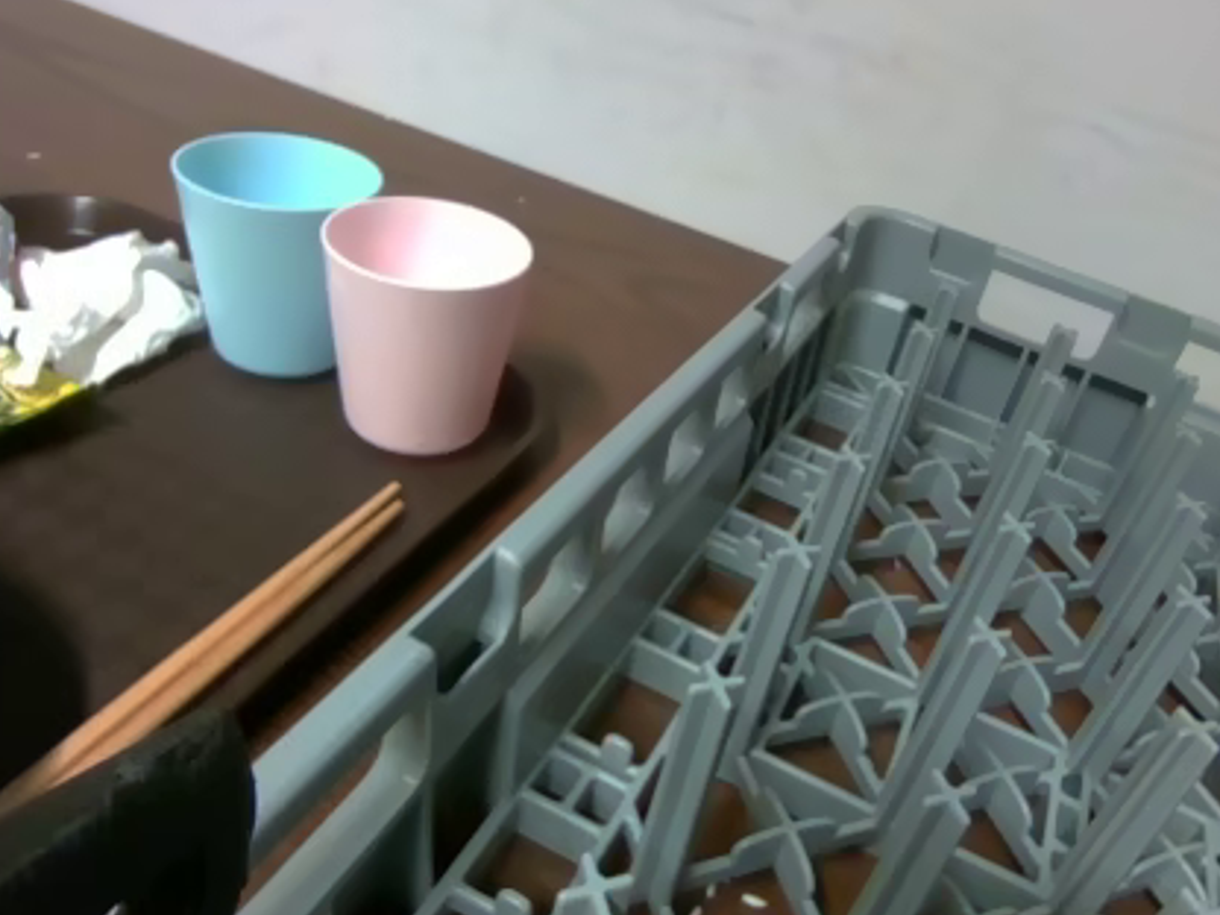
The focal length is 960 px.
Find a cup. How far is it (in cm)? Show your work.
Position in the image: (268, 183)
Opposite edges: (226, 359), (286, 136)
Size in the image = √((286 − 226)² + (359 − 136)²) = 231 px
Physical size ≈ 9.6 cm
Depth = focal length × physical size ÷ size in the image = 960 × 9.6 ÷ 231 = 39.9 cm
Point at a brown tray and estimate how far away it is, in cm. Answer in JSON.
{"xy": [104, 526], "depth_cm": 31.5}
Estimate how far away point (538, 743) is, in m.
0.259
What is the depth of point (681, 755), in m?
0.232
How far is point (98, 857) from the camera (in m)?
0.068
